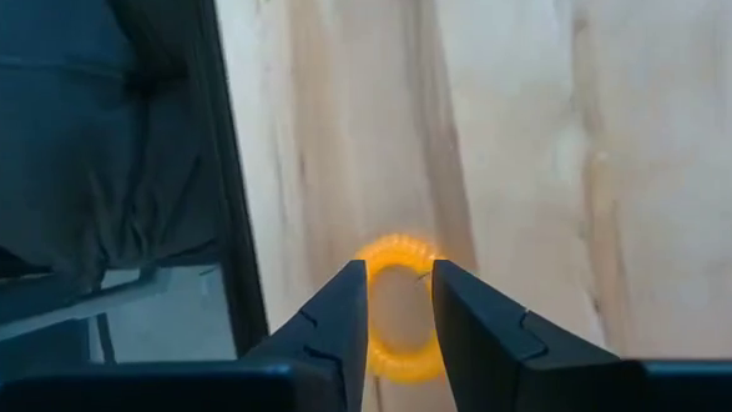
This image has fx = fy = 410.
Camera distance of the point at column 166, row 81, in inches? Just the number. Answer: 18.9
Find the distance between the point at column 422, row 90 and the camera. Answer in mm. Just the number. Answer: 141
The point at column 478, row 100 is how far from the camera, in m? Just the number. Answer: 0.133
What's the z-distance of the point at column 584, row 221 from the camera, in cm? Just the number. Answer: 12.3
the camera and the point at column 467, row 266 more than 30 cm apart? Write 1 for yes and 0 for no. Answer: 0
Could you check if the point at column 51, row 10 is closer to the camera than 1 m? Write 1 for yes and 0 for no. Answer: 1
